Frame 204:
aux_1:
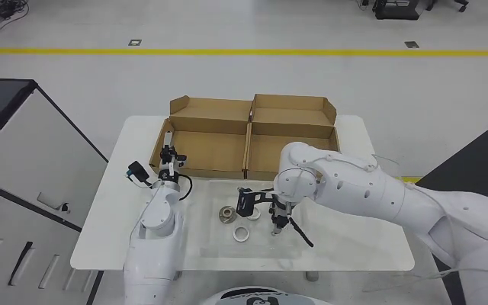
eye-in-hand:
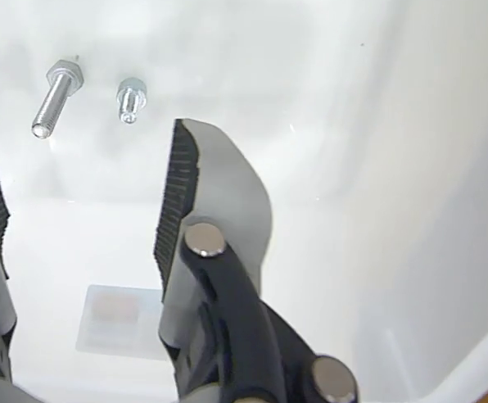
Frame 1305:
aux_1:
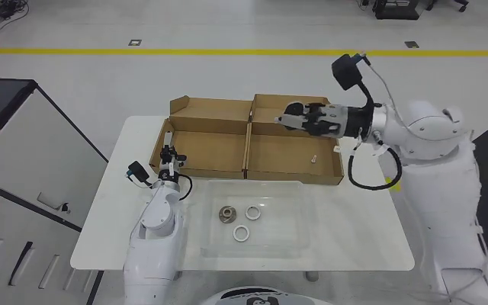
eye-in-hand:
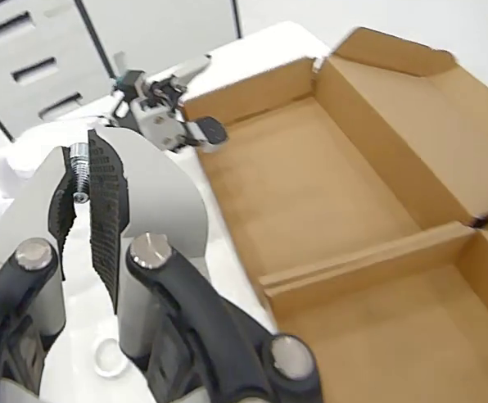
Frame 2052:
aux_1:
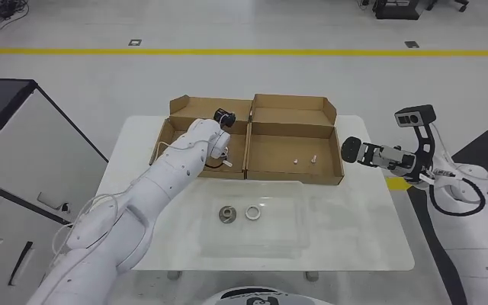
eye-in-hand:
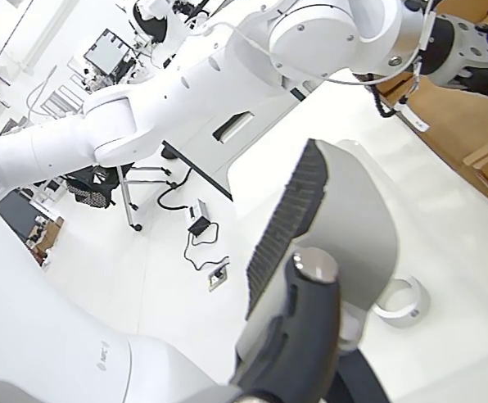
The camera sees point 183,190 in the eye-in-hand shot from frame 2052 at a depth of 2944 millimeters.
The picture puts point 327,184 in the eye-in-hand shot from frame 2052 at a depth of 93 millimeters.
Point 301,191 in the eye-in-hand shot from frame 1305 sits 575 millimeters from the camera.
